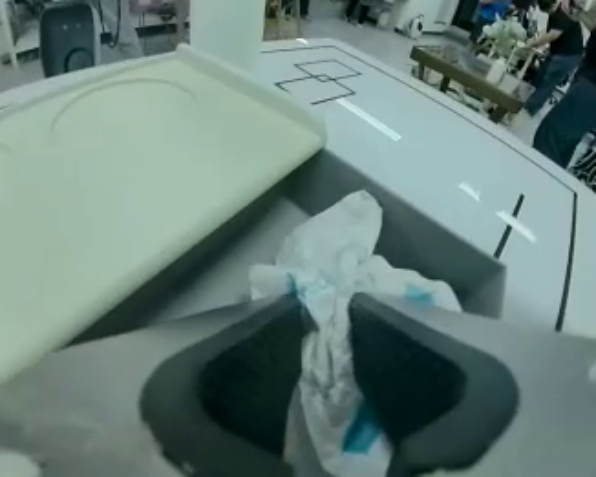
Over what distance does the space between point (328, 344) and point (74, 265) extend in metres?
0.098

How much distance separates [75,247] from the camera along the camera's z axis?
8.5 cm

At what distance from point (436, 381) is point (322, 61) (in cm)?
46.8

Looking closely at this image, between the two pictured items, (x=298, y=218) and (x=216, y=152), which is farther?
(x=298, y=218)

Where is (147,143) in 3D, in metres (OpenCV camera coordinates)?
(-0.073, -0.042, 0.118)

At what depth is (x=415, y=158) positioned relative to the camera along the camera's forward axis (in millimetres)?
271

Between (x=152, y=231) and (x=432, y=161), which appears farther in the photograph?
(x=432, y=161)

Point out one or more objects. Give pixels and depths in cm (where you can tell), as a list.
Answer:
- open lid (52, 212)
- grey box (426, 240): 13.9 cm
- crumpled white-and-blue packet (335, 243): 12.5 cm

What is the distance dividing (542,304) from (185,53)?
34.4cm

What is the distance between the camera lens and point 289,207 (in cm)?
18.6

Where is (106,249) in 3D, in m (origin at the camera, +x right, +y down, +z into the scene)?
(-0.066, 0.007, 0.089)

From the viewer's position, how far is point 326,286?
0.390 ft

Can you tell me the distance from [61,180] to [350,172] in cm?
14.0

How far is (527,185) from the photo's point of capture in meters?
0.275

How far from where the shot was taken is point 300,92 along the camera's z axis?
31.6 cm

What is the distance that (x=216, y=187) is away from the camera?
0.371 feet

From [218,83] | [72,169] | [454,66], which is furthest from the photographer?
[454,66]

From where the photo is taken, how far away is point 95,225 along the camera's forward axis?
0.092 m
